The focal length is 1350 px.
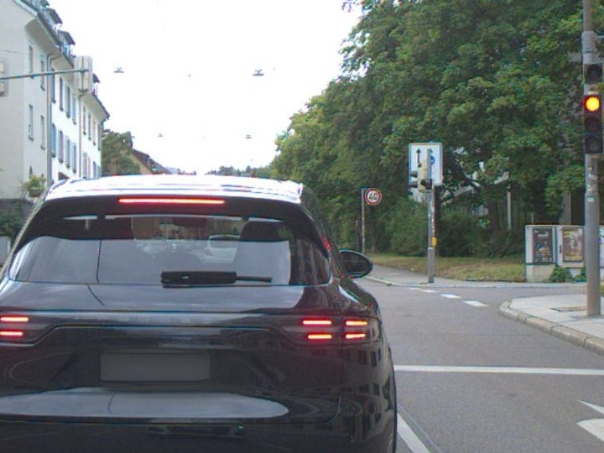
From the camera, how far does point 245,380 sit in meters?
5.24

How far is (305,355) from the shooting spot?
5335 mm

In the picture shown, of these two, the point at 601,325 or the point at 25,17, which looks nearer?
the point at 601,325

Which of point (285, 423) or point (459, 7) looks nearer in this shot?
point (285, 423)

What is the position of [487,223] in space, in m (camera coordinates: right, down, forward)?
(7.41, -0.12, 54.23)

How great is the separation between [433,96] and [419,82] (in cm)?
67

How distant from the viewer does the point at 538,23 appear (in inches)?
1676

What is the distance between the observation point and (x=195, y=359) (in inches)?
207

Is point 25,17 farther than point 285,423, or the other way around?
point 25,17

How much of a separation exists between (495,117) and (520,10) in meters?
3.75

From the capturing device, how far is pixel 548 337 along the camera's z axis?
1777cm

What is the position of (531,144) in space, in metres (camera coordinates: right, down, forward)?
(6.79, -2.30, 40.18)

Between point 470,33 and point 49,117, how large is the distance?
36.5 meters

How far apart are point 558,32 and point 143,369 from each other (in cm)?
3728

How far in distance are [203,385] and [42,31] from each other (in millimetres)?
67359

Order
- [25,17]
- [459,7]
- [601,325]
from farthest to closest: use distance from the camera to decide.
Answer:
[25,17]
[459,7]
[601,325]

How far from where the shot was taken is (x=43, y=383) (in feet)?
17.1

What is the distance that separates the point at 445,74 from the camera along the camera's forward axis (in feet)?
143

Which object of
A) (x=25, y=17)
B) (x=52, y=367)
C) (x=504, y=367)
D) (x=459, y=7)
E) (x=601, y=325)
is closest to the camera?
(x=52, y=367)

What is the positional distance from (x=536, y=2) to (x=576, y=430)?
128 ft

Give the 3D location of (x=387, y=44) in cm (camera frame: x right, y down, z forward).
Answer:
(322, -658, 5151)

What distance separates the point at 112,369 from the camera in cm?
493

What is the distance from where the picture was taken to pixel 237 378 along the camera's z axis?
527cm
